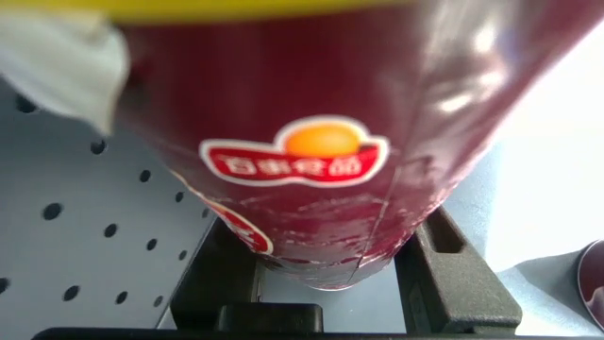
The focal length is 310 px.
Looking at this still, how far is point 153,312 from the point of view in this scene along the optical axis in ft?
0.486

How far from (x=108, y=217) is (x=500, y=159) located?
249 millimetres

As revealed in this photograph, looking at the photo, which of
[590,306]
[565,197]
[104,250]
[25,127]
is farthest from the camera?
[565,197]

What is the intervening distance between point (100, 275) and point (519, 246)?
0.764 feet

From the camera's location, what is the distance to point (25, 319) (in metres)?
0.096

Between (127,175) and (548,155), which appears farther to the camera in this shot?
(548,155)

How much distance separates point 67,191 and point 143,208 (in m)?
0.032

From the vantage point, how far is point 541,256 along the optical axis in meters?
0.194

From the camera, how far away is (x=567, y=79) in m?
0.250

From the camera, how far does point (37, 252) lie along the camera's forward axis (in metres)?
0.093

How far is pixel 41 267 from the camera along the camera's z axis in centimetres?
9.6

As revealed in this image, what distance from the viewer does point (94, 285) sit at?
115mm

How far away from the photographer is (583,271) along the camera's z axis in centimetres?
18.5

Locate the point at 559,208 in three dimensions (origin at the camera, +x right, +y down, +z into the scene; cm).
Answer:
(17.2, 2.4, 20.5)

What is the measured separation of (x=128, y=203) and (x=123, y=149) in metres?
0.022

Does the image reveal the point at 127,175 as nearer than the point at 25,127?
No

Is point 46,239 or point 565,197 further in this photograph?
point 565,197

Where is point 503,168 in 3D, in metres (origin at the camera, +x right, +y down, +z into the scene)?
(0.147, -0.003, 0.225)

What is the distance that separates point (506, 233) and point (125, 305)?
22.5cm

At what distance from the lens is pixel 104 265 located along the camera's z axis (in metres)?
0.116

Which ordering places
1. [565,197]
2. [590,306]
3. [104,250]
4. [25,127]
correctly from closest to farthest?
1. [25,127]
2. [104,250]
3. [590,306]
4. [565,197]

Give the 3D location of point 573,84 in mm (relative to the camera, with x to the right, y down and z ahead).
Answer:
(218, -70, 246)

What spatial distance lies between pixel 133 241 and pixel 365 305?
0.144 meters
